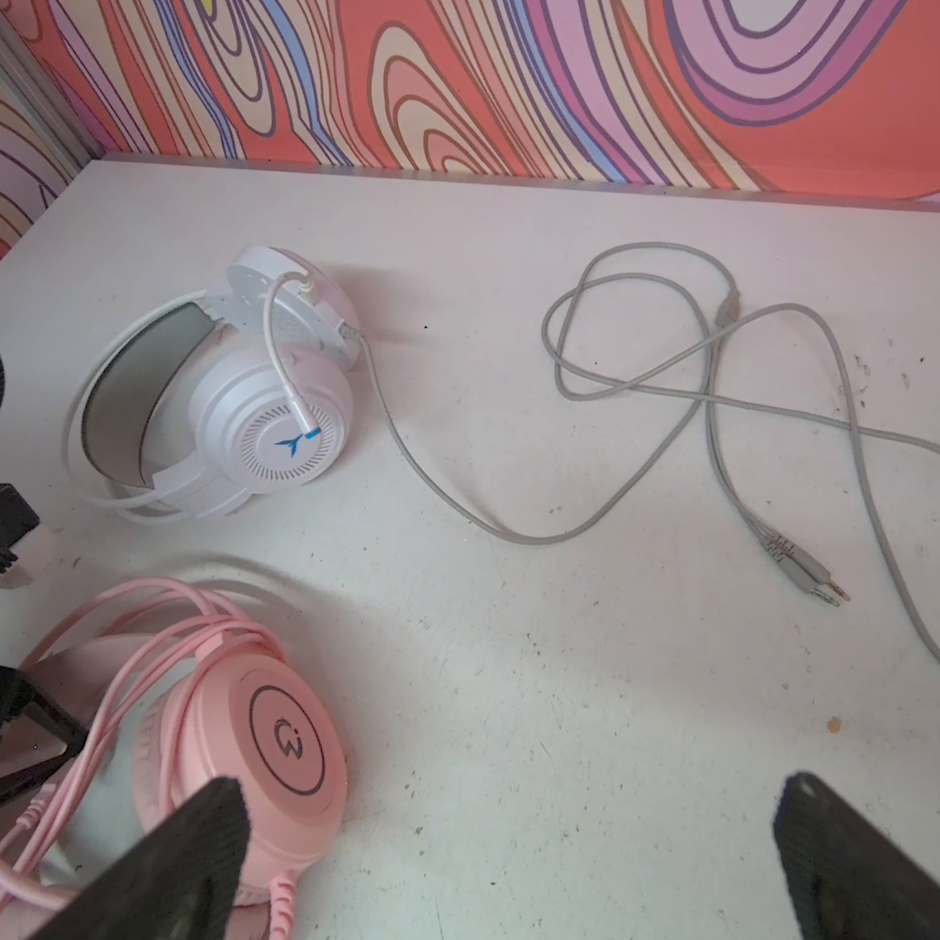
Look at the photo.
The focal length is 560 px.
fingers to the white headphones located at (230, 406) how far
Reply in plain English.
The gap from the gripper tips to the white headphones located at (230, 406) is around 28.7 cm.

Fingertips to the pink headphones located at (265, 741), what's the distance? Reply in plain English.
Straight-line range from the fingertips to the pink headphones located at (265, 741): 19.7 cm.

